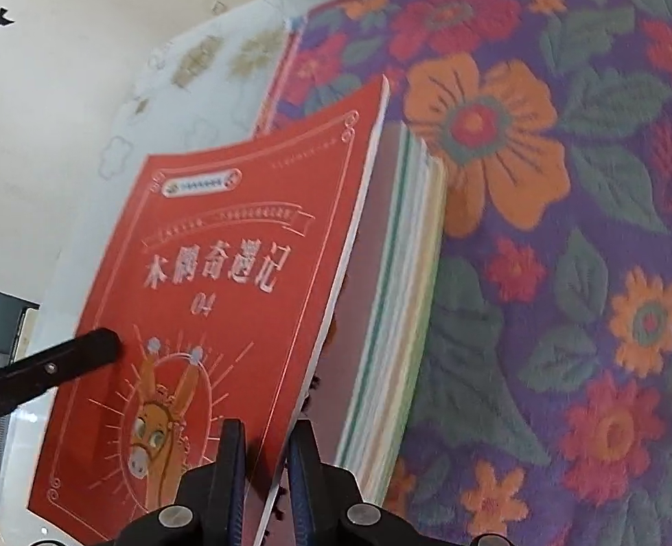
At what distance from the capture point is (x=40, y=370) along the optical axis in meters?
0.140

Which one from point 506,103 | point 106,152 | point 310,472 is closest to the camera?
point 310,472

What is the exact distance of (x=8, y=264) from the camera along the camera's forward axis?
3.541 ft

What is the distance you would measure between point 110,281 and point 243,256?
0.098 metres

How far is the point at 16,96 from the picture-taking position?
3.338 ft

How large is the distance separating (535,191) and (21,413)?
591 millimetres

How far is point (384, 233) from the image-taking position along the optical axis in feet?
0.486

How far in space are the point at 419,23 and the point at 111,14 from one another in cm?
157.4

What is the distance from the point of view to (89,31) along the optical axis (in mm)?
1193

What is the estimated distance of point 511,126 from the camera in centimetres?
20.3

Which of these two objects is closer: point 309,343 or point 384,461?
point 309,343

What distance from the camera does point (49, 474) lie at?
16.5 centimetres

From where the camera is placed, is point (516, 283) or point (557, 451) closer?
point (557, 451)

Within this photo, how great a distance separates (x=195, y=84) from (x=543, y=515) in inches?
19.23

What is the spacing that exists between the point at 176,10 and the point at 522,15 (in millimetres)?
1777

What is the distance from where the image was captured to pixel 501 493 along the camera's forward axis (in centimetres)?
14.6

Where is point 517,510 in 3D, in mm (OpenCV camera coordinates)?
(78, 91, 140)

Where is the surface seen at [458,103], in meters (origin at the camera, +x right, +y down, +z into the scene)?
(0.073, -0.097, 0.222)

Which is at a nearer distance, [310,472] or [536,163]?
[310,472]

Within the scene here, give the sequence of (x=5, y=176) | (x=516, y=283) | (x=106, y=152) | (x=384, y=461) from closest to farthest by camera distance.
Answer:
(x=384, y=461)
(x=516, y=283)
(x=106, y=152)
(x=5, y=176)

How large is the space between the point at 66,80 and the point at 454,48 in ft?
4.789

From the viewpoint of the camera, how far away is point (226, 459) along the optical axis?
0.311 ft

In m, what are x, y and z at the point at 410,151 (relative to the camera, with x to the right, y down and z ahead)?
(0.030, -0.047, 0.158)
